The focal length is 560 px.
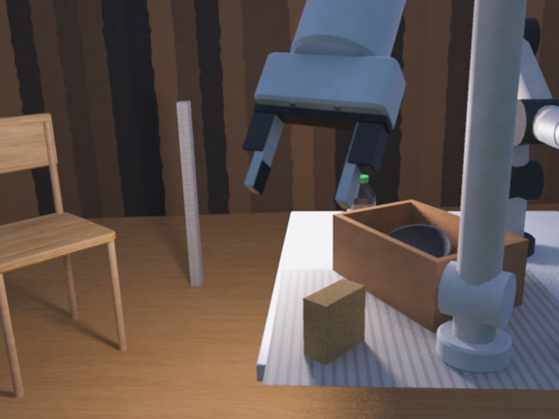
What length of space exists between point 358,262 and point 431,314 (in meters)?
0.20

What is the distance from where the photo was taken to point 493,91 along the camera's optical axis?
26.87 inches

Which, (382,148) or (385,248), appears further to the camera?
(385,248)

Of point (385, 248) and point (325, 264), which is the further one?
point (325, 264)

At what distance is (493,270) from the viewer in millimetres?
749

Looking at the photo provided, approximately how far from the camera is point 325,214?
1522 millimetres

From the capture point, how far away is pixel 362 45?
14.69 inches

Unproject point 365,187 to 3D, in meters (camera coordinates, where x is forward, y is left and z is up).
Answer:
(1.280, -0.198, 0.051)

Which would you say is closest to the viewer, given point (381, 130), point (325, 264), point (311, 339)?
point (381, 130)

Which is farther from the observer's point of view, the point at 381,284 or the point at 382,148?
the point at 381,284

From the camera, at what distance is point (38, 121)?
2.08 m

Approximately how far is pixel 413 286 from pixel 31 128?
1.67 m

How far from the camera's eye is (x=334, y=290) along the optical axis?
0.83 meters

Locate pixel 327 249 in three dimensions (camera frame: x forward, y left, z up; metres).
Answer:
(1.256, -0.108, -0.091)

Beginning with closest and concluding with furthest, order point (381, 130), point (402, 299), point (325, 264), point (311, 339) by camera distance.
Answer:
1. point (381, 130)
2. point (311, 339)
3. point (402, 299)
4. point (325, 264)

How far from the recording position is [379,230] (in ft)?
3.79

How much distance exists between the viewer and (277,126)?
405 mm

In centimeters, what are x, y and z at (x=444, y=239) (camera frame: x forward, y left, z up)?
(102.8, -30.4, -5.5)

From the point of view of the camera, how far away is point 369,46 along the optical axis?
14.81 inches

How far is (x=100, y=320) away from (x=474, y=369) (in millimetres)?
1851

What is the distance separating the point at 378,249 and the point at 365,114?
63.5cm

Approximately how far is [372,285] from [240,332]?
4.094ft

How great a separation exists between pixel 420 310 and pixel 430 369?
13.3 cm
